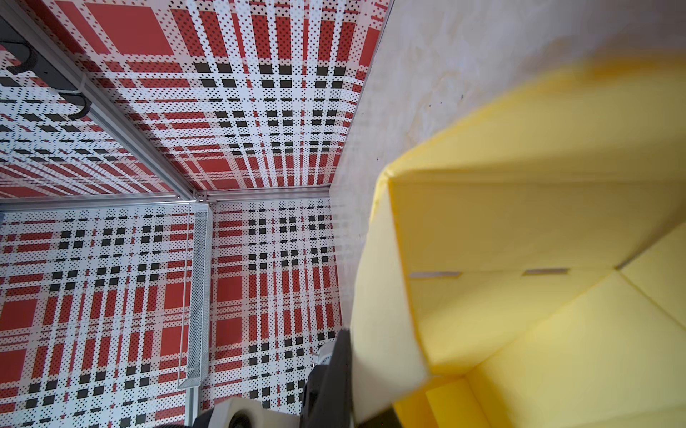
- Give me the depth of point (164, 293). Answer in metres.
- 0.714 m
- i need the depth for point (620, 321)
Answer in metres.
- 0.097 m
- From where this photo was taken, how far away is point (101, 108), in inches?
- 15.6 in
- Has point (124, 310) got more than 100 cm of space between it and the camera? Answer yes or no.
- no
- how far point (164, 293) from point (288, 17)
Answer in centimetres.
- 76.8 cm
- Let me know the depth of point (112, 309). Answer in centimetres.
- 67.8 cm
